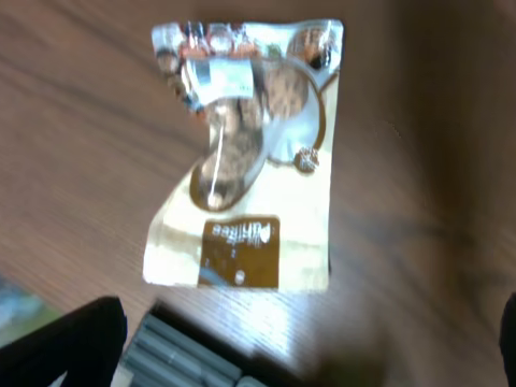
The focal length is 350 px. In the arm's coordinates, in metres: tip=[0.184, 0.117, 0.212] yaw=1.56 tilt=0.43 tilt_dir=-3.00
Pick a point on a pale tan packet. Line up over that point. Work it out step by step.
Pale tan packet: at (238, 232)
Going straight down, the gripper lands at: (304, 225)
Error right in the picture: about -0.059 m
Error up in the picture: about -0.008 m
Picture right, in the arm's axes = (cos(yaw), sin(yaw)) = (cos(1.56), sin(1.56)) = (0.011, 1.000)
Picture up, in the arm's axes = (-sin(yaw), cos(yaw)) = (-1.000, 0.011)
Move = error right * picture right + error up * picture up = -0.059 * (0.011, 1.000) + (-0.008) * (-1.000, 0.011) = (0.007, -0.059) m
Target = tip + move = (0.184, 0.117) + (0.007, -0.059) = (0.191, 0.058) m
Length of the move = sqrt(0.007^2 + (-0.059)^2) = 0.059 m
Lined up to begin with (within 0.02 m)? 0.059 >= 0.02, so no
